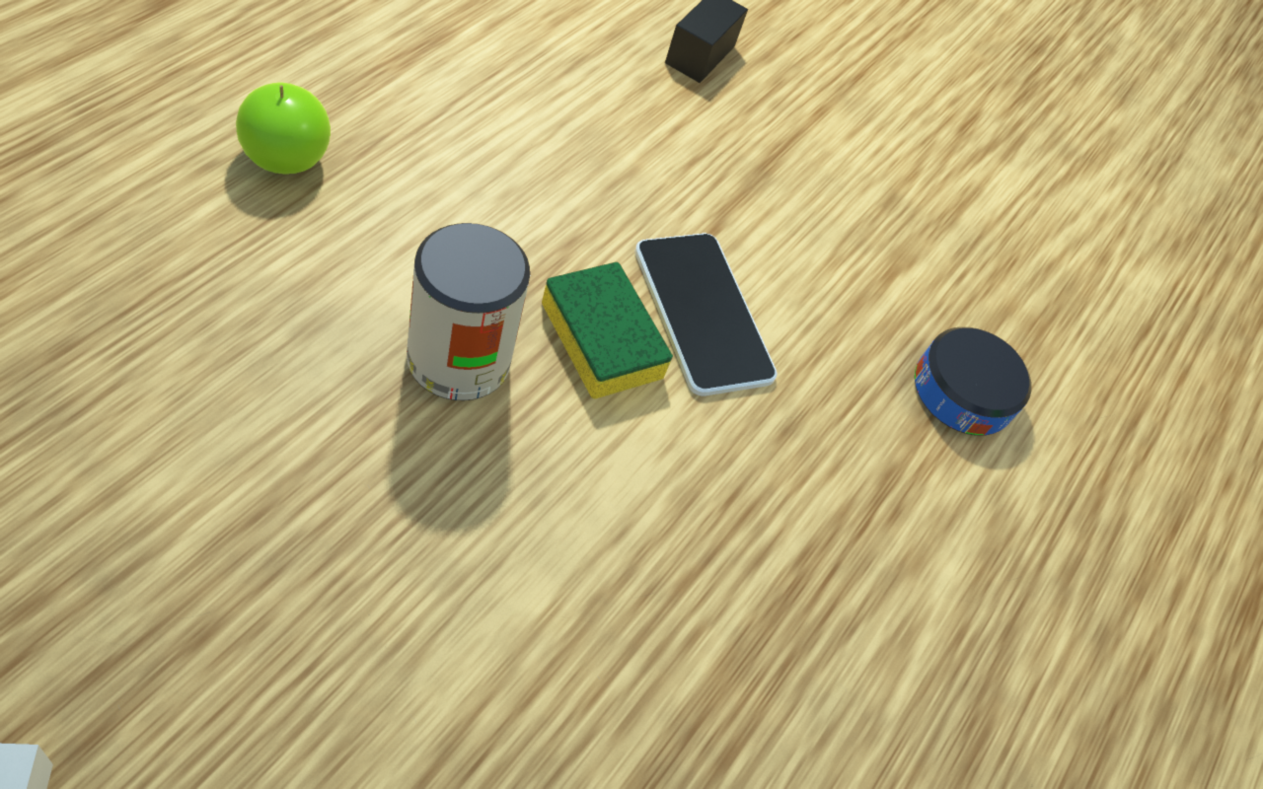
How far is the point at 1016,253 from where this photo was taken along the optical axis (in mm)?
992

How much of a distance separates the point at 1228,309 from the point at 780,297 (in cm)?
43.7

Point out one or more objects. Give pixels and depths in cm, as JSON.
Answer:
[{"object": "can", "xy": [466, 310], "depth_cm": 69.4}, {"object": "phone", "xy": [705, 315], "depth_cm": 86.3}]

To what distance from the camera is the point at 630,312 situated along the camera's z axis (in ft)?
2.69

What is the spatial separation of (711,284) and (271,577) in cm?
40.1

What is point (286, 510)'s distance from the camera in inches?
27.92

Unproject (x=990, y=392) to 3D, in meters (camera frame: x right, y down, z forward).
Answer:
(0.273, -0.002, 0.847)

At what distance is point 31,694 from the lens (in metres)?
0.62

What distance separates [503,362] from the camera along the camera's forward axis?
76.5 centimetres

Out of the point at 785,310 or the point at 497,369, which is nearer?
the point at 497,369

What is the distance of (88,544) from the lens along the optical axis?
67.0 cm

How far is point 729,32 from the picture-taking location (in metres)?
1.02

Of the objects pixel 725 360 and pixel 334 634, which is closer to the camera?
pixel 334 634

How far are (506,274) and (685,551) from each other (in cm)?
22.1

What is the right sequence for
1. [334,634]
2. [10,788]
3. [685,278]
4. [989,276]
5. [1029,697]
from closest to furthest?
[10,788]
[334,634]
[1029,697]
[685,278]
[989,276]

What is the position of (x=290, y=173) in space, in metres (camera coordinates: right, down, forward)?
(-0.259, -0.168, 0.845)

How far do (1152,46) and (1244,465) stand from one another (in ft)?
1.80

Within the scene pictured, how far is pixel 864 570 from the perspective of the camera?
77.7 cm
